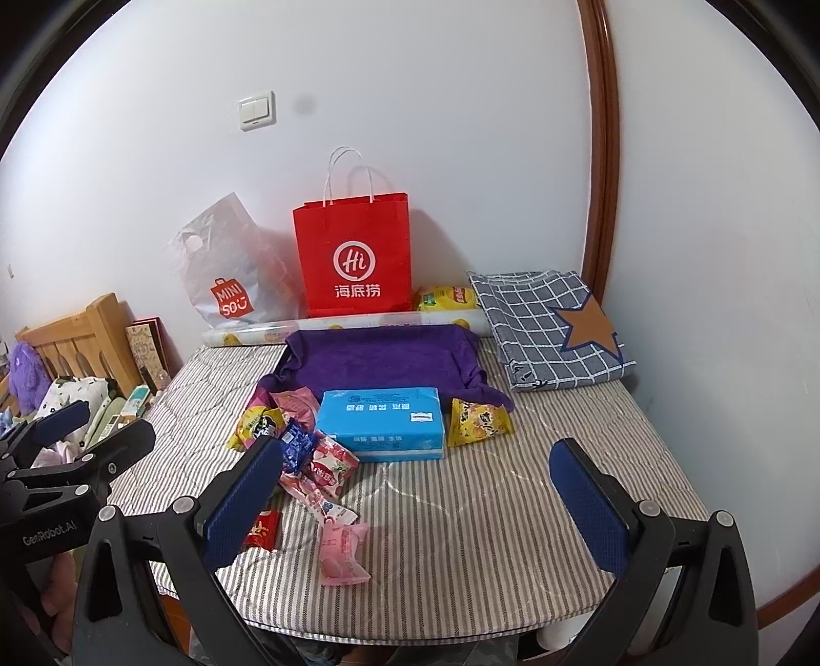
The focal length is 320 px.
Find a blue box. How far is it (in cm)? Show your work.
Position in the image: (383, 424)
Opposite edges: (317, 427), (443, 423)
Size in the image = √((443 - 317)² + (427 - 423)²) = 126 px
Physical size ≈ 15.1 cm
Distance = focal length × physical size / size in the image = 320 × 15.1 / 126 = 38.3 cm
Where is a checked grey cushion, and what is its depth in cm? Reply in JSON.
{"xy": [553, 334], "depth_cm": 56.9}
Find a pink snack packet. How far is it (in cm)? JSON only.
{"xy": [340, 567], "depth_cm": 24.5}
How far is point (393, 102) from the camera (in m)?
0.522
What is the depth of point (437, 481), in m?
0.355
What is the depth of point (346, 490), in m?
0.344
